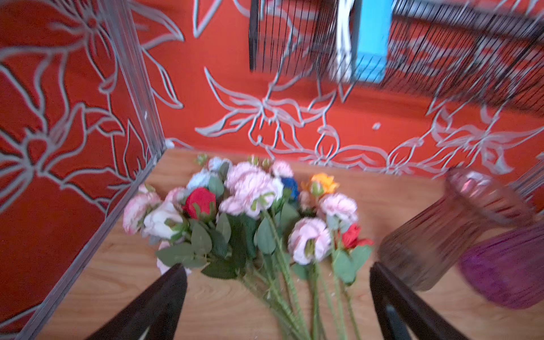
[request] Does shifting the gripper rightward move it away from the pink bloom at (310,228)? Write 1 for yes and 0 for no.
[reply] 0
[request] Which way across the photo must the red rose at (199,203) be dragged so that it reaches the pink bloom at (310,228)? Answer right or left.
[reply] right
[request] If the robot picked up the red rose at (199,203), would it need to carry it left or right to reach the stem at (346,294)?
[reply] right
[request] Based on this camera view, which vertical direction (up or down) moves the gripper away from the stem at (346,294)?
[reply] up
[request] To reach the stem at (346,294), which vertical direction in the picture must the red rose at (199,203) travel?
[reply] down
